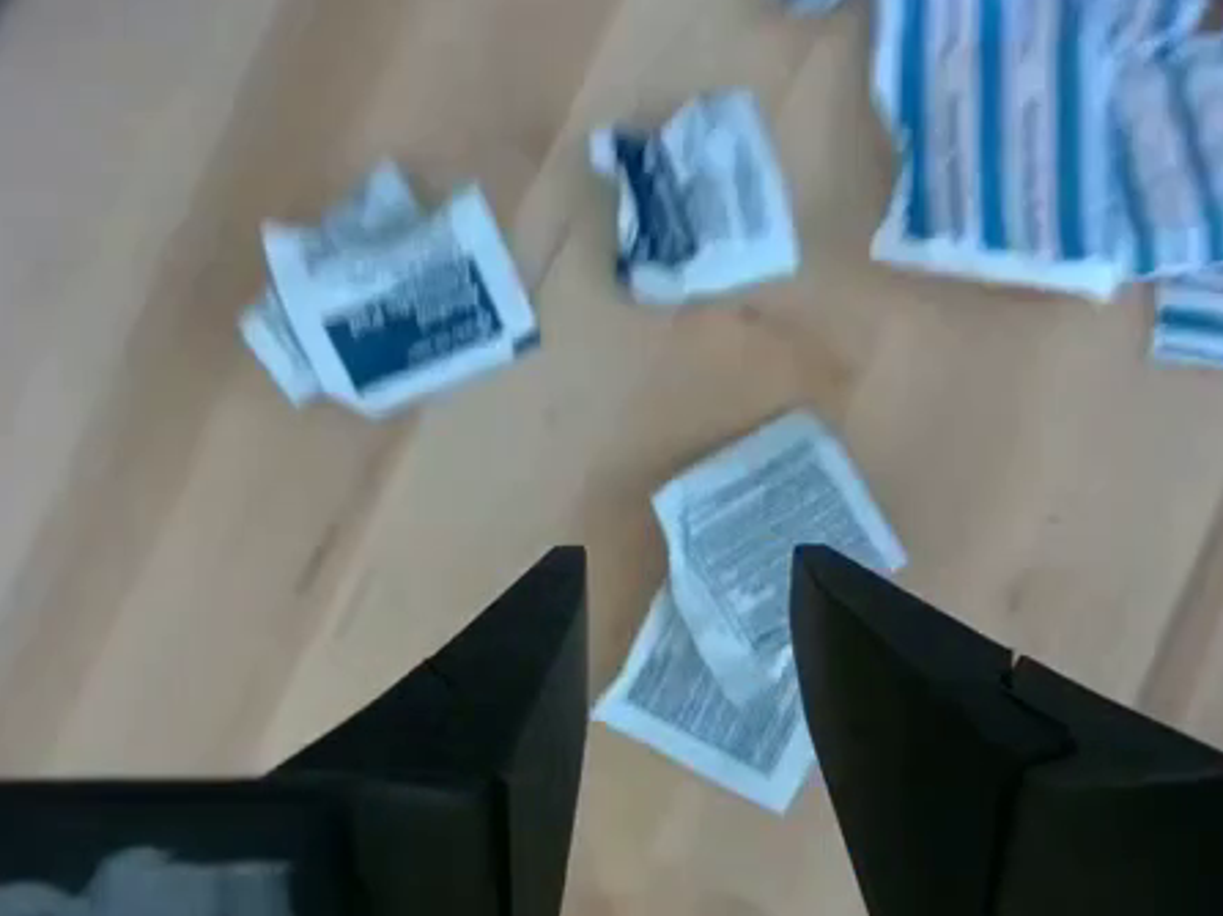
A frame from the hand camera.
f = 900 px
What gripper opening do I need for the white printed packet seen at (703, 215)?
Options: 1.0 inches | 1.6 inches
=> 1.6 inches
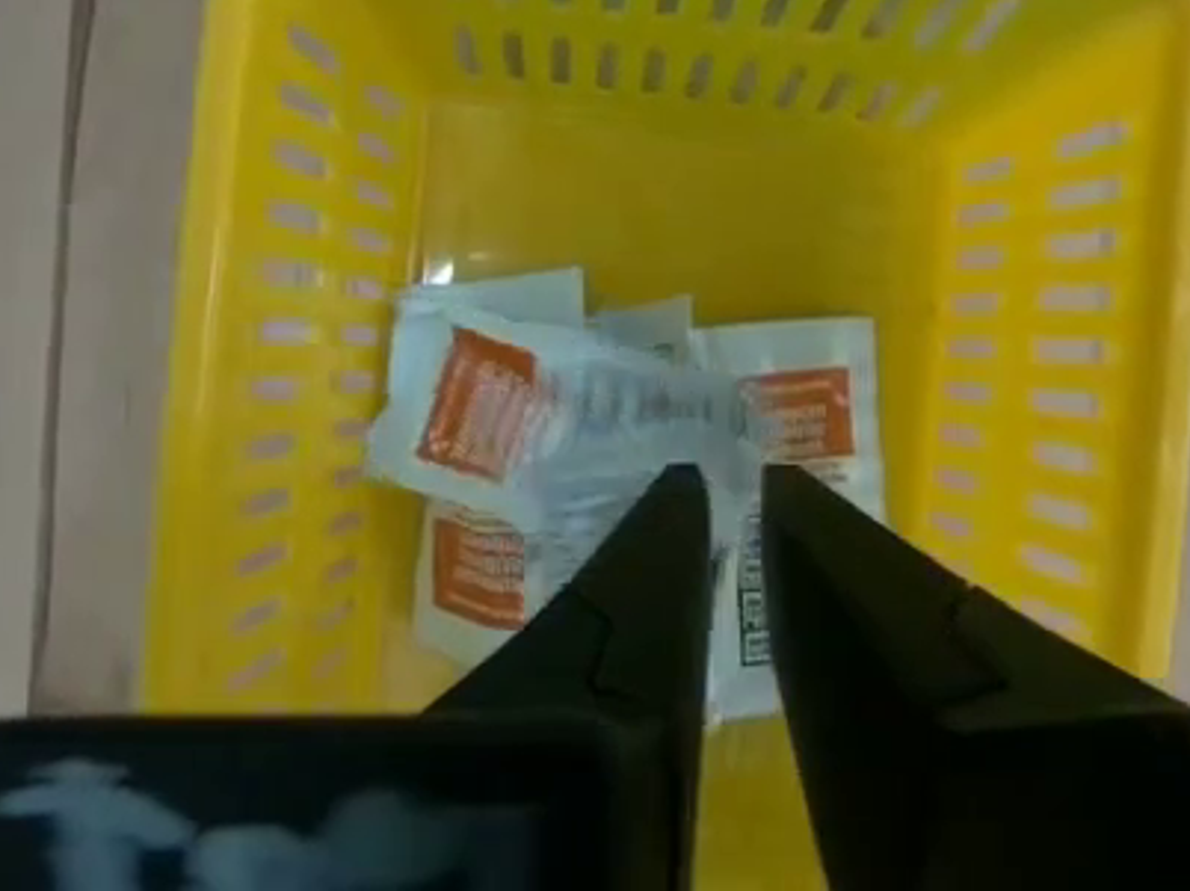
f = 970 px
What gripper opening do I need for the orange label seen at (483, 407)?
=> 0.6 inches
